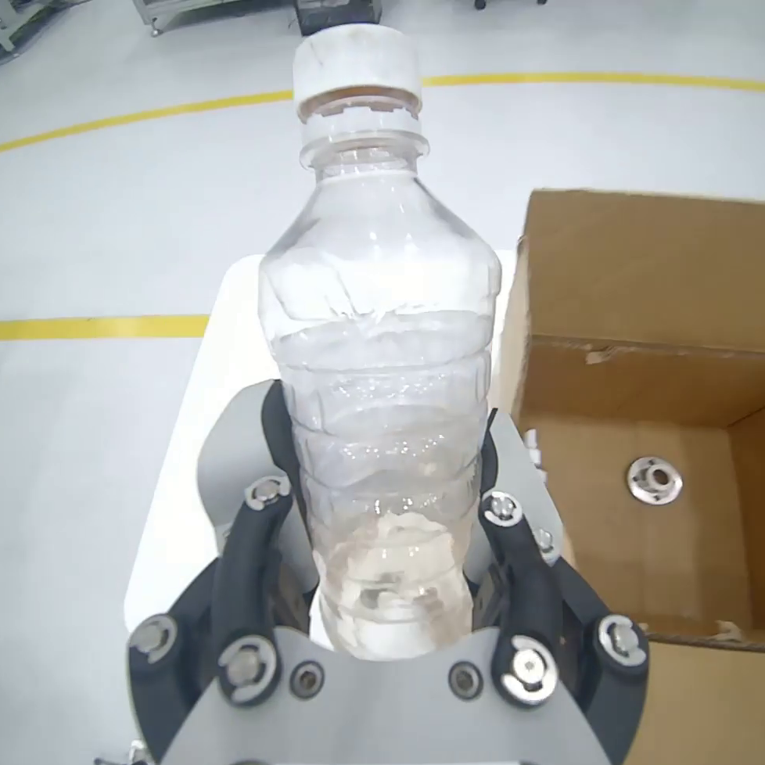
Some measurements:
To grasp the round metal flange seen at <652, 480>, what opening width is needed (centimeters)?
Somewhere near 6.0 cm.

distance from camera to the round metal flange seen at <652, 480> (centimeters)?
The depth is 41.3 cm.

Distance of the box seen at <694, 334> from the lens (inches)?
It's 12.3 in away.

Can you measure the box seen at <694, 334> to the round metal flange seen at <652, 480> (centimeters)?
About 17.9 cm.

